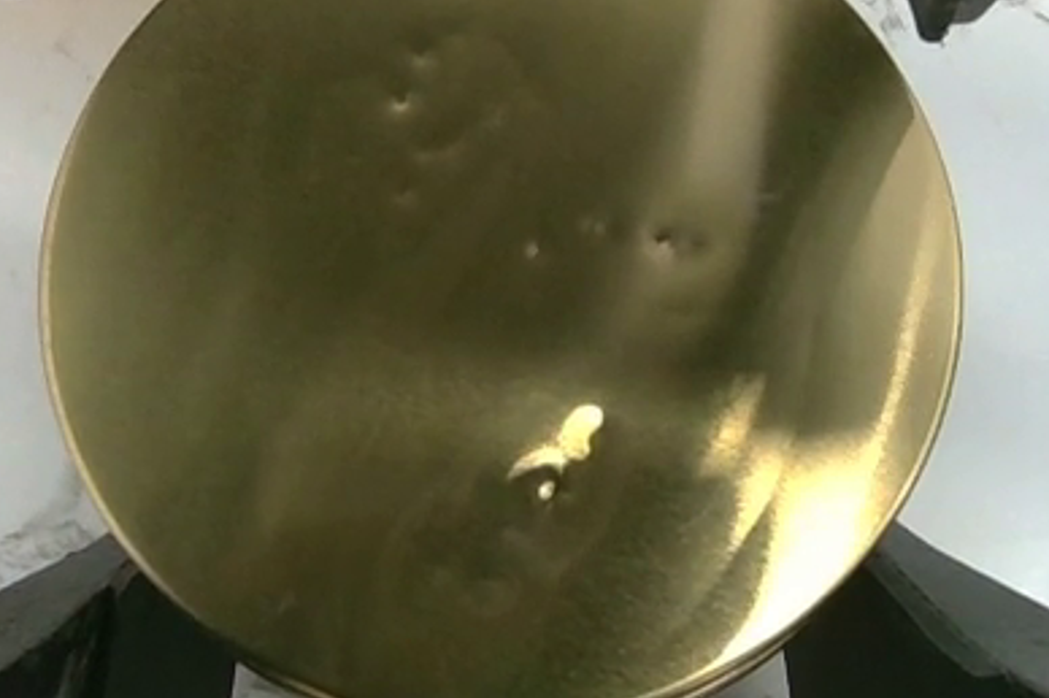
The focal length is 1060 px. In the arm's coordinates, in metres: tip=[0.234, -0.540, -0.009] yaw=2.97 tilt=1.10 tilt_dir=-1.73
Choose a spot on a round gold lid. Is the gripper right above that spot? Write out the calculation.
Round gold lid: pixel (504, 282)
Going straight down, the gripper lands at: (522, 472)
Error right in the image ~ 0.000 m
Error up in the image ~ 0.010 m
Image right, in the arm's axes = (cos(yaw), sin(yaw)) = (cos(2.97), sin(2.97)) = (-0.985, 0.171)
Image up, in the arm's axes = (-sin(yaw), cos(yaw)) = (-0.171, -0.985)
Move = error right * image right + error up * image up = 0.000 * (-0.985, 0.171) + 0.010 * (-0.171, -0.985) = (-0.002, -0.010) m
Target = tip + move = (0.234, -0.540) + (-0.002, -0.010) = (0.232, -0.550) m
Length of the move = sqrt((-0.002)**2 + (-0.010)**2) = 0.010 m
Lined up (within 0.02 m)? 0.010 < 0.02, so yes
